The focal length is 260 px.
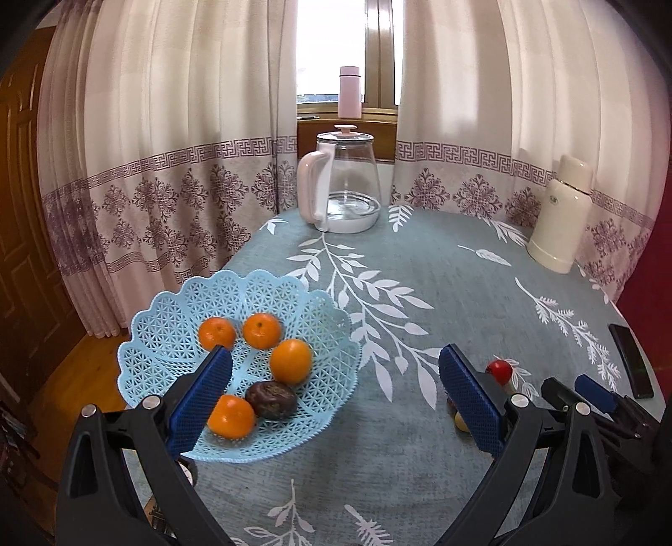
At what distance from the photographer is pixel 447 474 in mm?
147

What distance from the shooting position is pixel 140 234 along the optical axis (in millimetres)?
794

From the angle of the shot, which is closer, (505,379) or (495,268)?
(505,379)

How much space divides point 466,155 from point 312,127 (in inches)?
16.59

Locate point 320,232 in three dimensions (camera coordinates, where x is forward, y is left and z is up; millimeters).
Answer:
(512, 26, 85)

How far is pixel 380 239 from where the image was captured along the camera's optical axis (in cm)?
47.7

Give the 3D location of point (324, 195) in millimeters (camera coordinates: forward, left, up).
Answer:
(465, 18, 148)

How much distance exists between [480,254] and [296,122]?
55.5 centimetres

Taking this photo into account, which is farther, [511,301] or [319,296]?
[511,301]

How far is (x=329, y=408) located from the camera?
17.6cm

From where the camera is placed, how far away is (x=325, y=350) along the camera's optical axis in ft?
0.798

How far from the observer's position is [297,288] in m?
0.285

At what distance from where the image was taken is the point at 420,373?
24.0 cm

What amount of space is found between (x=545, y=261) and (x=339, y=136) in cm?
49.6

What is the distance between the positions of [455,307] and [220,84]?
75.8 cm

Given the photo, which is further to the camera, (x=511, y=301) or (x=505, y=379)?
(x=511, y=301)

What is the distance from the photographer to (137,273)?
93.6 cm

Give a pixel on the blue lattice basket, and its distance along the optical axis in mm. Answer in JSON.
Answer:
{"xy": [168, 319], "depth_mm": 231}
